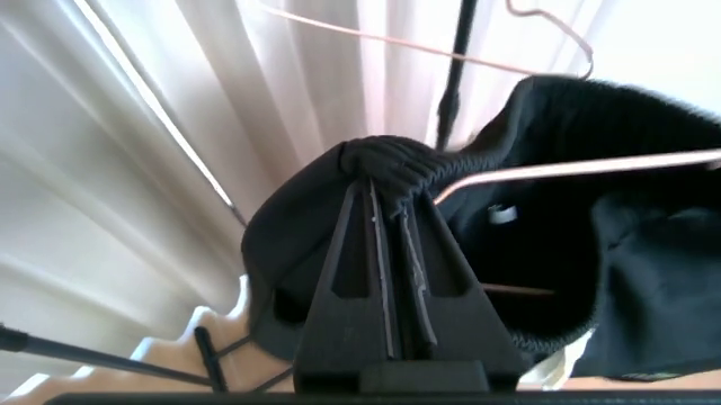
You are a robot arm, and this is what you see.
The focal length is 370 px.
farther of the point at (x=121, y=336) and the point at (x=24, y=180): The point at (x=121, y=336).
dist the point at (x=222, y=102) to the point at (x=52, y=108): 245 millimeters.
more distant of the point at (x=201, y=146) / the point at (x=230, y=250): The point at (x=230, y=250).
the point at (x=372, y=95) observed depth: 862 millimeters.
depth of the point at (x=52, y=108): 522 millimeters.
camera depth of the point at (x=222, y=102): 665 millimeters.
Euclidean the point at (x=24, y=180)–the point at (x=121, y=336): 746 millimeters.
